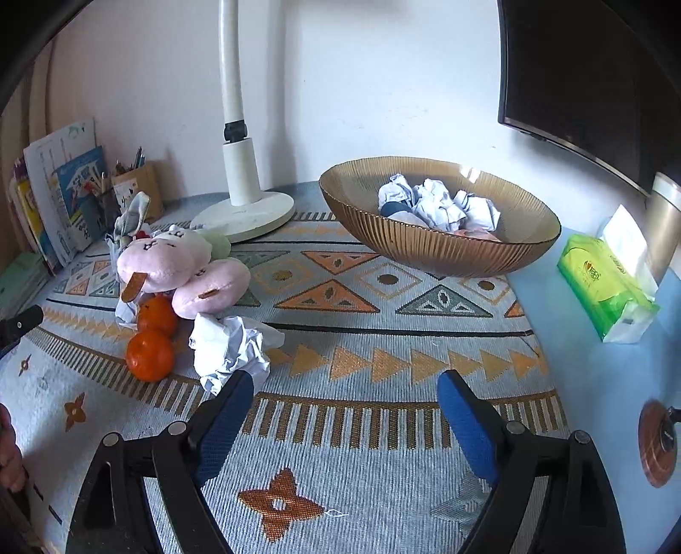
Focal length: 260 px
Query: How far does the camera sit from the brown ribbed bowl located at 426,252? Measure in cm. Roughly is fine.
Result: 18 centimetres
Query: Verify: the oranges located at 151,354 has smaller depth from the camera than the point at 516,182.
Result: Yes
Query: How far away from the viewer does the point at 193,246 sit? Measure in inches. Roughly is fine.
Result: 6 inches
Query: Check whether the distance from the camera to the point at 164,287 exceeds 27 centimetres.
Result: No
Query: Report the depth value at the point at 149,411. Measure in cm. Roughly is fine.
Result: 14 centimetres
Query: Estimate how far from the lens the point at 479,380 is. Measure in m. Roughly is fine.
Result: 0.16 metres
